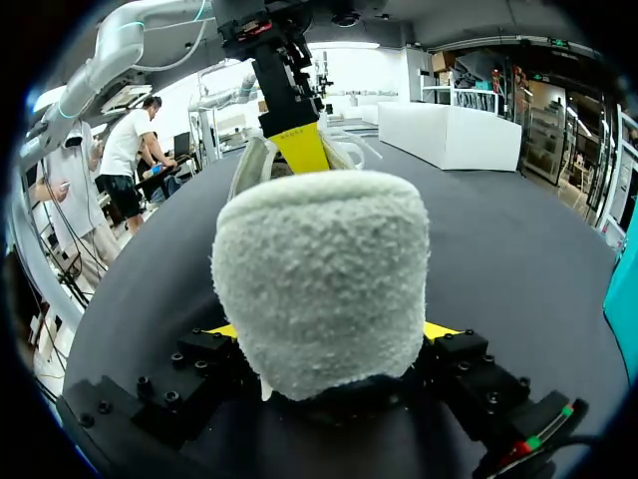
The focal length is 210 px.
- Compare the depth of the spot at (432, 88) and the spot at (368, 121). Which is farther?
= spot at (432, 88)
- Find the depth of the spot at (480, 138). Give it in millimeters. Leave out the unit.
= 338
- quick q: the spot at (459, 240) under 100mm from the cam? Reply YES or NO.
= NO
